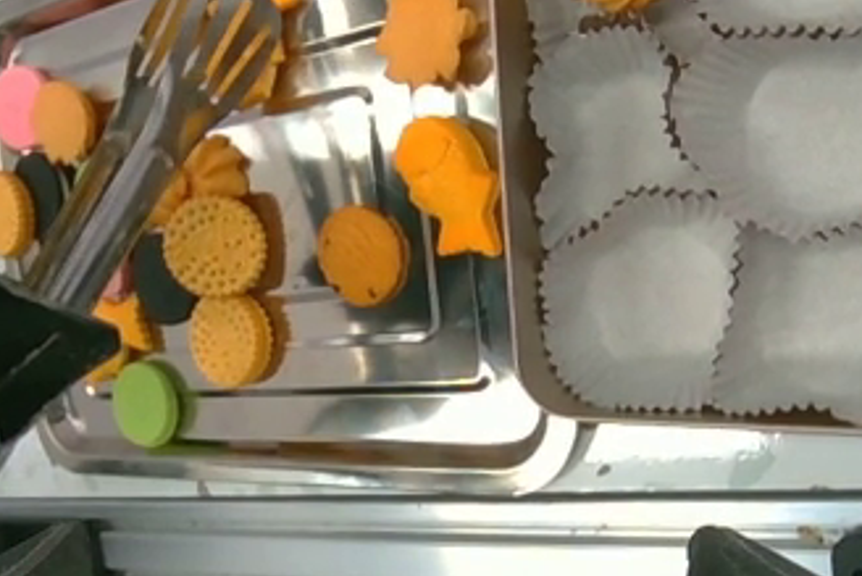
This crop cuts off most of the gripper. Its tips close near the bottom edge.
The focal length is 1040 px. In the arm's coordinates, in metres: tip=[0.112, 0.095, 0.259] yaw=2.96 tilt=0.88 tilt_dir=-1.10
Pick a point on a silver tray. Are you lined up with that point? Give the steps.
Silver tray: pixel (403, 393)
Where the gripper would land if lowered straight down: (828, 354)
Gap right in the picture ≈ -0.178 m
Gap up in the picture ≈ -0.033 m
Picture right, in the arm's axes = (cos(yaw), sin(yaw)) = (cos(2.96), sin(2.96)) = (-0.984, 0.181)
Picture up, in the arm's axes = (-sin(yaw), cos(yaw)) = (-0.181, -0.984)
Move = gap right · picture right + gap up · picture up = -0.178 · (-0.984, 0.181) + (-0.033) · (-0.181, -0.984) = (0.181, 0.000) m
Target = tip + move = (0.112, 0.095) + (0.181, 0.000) = (0.293, 0.095) m
Length of the move = √(0.181² + 0.000²) = 0.181 m
Lined up (within 0.02 m)? 0.181 ≥ 0.02, so no
